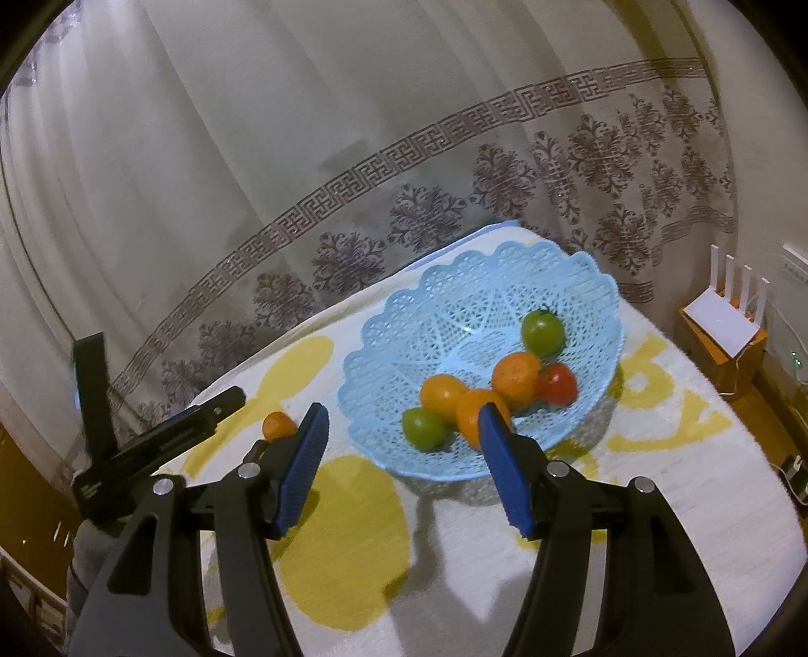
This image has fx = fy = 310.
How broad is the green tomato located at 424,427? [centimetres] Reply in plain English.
About 3 cm.
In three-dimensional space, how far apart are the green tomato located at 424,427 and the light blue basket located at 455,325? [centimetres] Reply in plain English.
They're about 12 cm apart.
